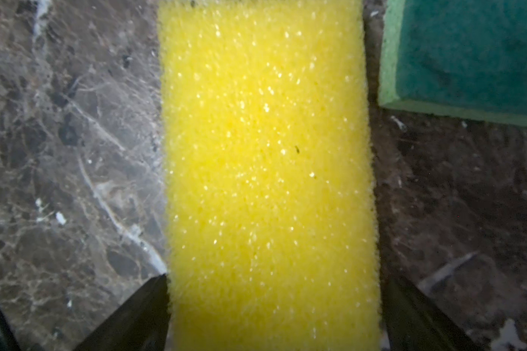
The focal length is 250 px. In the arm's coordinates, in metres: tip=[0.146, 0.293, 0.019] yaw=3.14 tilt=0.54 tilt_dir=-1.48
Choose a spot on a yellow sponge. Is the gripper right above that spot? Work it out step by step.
Yellow sponge: at (272, 228)
Spot straight below the gripper: (272, 291)
Gap right in the image ≈ 0.001 m
Gap up in the image ≈ 0.025 m
Image right, in the arm's axes = (cos(yaw), sin(yaw)) = (cos(3.14), sin(3.14)) = (-1.000, 0.002)
Image up, in the arm's axes = (-sin(yaw), cos(yaw)) = (-0.002, -1.000)
Move = gap right × image right + gap up × image up = 0.001 × (-1.000, 0.002) + 0.025 × (-0.002, -1.000) = (-0.001, -0.025) m
New position = tip + move = (0.146, 0.293) + (-0.001, -0.025) = (0.145, 0.268) m
Length of the move = √((-0.001)² + (-0.025)²) = 0.025 m
Lined up (within 0.02 m)? 0.025 ≥ 0.02, so no
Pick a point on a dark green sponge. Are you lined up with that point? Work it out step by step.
Dark green sponge: at (511, 43)
Spot straight below the gripper: (272, 291)
Gap right in the image ≈ 0.078 m
Gap up in the image ≈ 0.080 m
Image right, in the arm's axes = (cos(yaw), sin(yaw)) = (cos(3.14), sin(3.14)) = (-1.000, 0.002)
Image up, in the arm's axes = (-sin(yaw), cos(yaw)) = (-0.002, -1.000)
Move = gap right × image right + gap up × image up = 0.078 × (-1.000, 0.002) + 0.080 × (-0.002, -1.000) = (-0.078, -0.080) m
New position = tip + move = (0.146, 0.293) + (-0.078, -0.080) = (0.068, 0.213) m
Length of the move = √((-0.078)² + (-0.080)²) = 0.112 m
Lined up (within 0.02 m)? 0.112 ≥ 0.02, so no
